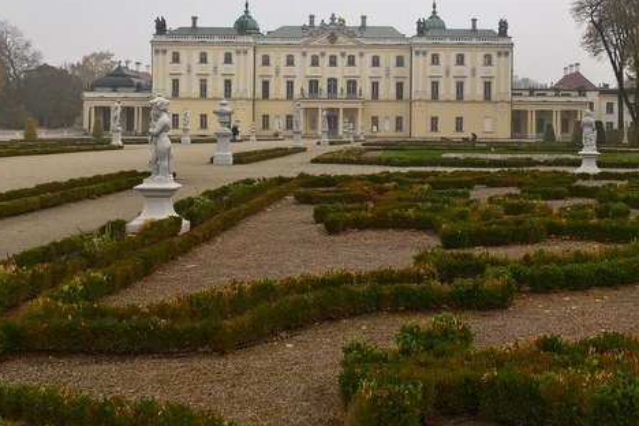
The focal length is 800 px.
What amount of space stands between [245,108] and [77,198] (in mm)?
58002

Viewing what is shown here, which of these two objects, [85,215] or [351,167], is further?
[351,167]

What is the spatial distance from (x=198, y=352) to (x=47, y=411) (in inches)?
52.3

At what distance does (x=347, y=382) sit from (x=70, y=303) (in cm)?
238

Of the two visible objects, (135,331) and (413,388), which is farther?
(135,331)

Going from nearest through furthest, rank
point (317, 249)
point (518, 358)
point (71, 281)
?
1. point (518, 358)
2. point (71, 281)
3. point (317, 249)

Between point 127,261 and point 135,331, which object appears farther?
point 127,261

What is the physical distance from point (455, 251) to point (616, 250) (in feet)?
4.46

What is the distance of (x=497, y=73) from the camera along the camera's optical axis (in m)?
67.9

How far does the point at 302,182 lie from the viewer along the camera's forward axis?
1393 cm

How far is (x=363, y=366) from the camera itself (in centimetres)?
357

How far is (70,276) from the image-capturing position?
6.07m

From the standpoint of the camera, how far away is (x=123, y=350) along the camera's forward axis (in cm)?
455

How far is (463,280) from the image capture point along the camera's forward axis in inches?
222

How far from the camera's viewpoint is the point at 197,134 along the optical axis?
223ft

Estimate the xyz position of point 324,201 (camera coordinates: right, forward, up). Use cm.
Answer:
(7, 1159, 17)

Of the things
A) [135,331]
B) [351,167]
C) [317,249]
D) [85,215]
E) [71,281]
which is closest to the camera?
[135,331]

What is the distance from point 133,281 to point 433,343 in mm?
3025

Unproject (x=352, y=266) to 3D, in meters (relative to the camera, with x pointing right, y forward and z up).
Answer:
(0.29, 6.98, -0.47)

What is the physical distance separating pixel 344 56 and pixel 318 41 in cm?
258

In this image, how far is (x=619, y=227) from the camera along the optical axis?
8173mm

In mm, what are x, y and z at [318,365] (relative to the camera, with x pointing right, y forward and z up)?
(-4, 4303, -814)

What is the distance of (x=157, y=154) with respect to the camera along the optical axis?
912 cm
